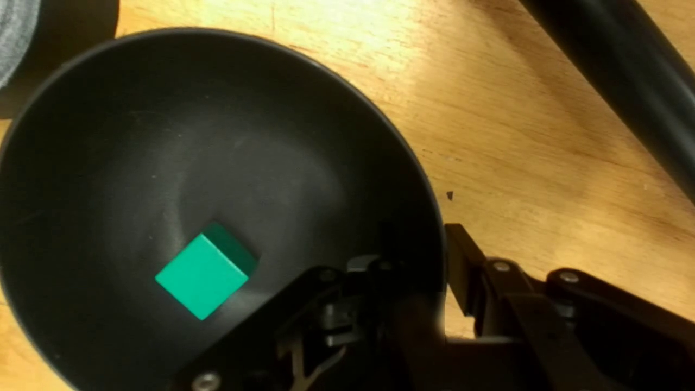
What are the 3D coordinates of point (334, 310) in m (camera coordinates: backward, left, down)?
(-0.115, 0.004, 0.033)

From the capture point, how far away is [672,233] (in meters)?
0.202

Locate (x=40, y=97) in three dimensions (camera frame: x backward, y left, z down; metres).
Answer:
(-0.129, 0.100, -0.033)

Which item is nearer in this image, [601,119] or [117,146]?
[117,146]

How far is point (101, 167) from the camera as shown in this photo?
0.168 m

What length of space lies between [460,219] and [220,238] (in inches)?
4.70

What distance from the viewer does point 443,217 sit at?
20.4 cm

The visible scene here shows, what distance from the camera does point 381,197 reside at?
173mm

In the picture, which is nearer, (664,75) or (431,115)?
(664,75)

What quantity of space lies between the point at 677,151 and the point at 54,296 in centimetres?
25.2

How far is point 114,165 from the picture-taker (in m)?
0.171

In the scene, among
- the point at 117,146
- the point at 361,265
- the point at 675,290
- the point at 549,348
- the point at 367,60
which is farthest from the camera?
the point at 675,290

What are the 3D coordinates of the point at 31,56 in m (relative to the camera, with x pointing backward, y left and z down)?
(-0.143, 0.113, -0.050)

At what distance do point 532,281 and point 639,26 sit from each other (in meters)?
0.097

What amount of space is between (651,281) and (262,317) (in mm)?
210

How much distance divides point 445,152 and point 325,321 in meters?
0.114

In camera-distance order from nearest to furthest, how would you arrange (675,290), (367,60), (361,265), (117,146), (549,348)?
(549,348) → (361,265) → (117,146) → (367,60) → (675,290)

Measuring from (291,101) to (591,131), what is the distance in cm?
14.3

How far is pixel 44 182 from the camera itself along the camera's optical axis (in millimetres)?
152

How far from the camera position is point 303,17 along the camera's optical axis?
0.609ft

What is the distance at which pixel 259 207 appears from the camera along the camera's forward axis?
0.197m

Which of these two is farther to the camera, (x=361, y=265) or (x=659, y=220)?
(x=659, y=220)

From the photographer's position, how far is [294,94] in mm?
155
